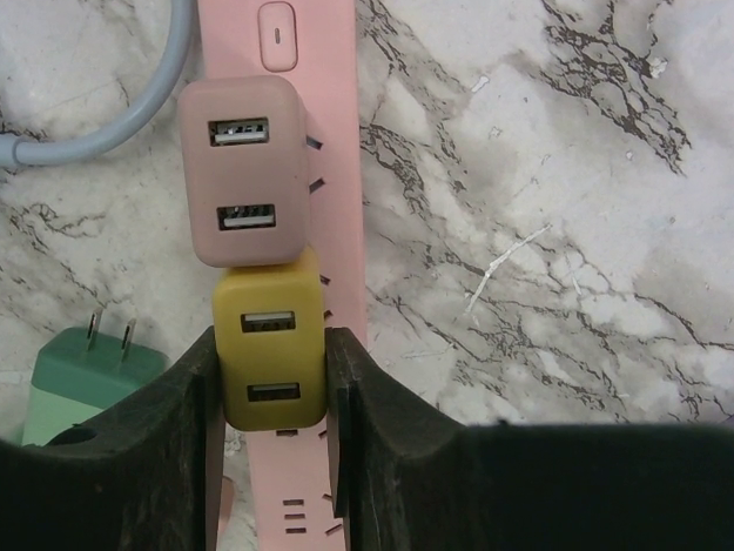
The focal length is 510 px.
Q1. Poking the teal two-prong plug at (93, 368) so it moves toward the image's vertical centre line: right or left side?
A1. left

Q2. Would pushing the teal two-prong plug at (93, 368) to the right, as seen from the camera, move it toward the yellow USB plug at (267, 297)?
A2. yes

Q3. Which of the pink power strip at (276, 28) or the teal two-prong plug at (93, 368) leaves more empty space between itself and the bottom of the image?
A3. the pink power strip

Q4. Moving the yellow USB plug at (267, 297) and the teal two-prong plug at (93, 368) only sideways so that one eclipses the other as seen from the camera, which gets eclipsed, the yellow USB plug at (267, 297) or the teal two-prong plug at (93, 368)?
A4. the teal two-prong plug

